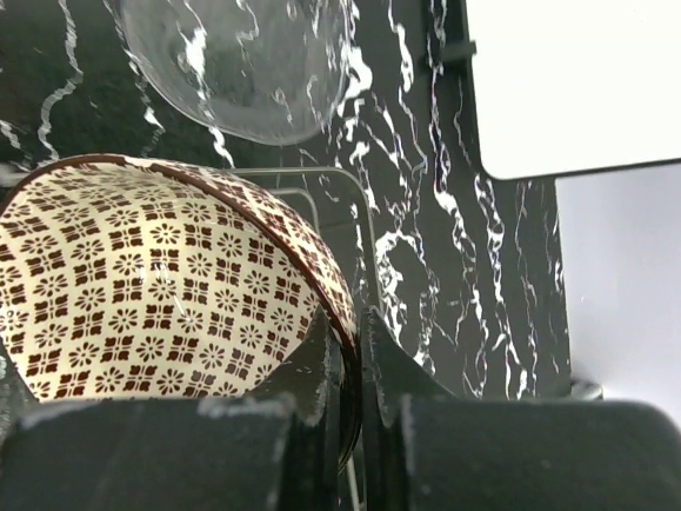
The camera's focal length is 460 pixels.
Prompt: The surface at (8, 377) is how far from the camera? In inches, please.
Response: The distance from the camera to the surface at (8, 377) is 9.8 inches.

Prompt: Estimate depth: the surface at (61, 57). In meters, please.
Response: In camera coordinates, the surface at (61, 57) has a depth of 0.257 meters.

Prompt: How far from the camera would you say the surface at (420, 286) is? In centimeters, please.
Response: The surface at (420, 286) sits 40.5 centimeters from the camera.

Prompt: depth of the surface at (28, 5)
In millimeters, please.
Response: The camera is separated from the surface at (28, 5) by 249 millimeters.

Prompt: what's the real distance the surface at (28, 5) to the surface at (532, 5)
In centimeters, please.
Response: The distance from the surface at (28, 5) to the surface at (532, 5) is 35.7 centimeters.

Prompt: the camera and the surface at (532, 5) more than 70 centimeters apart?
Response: nope

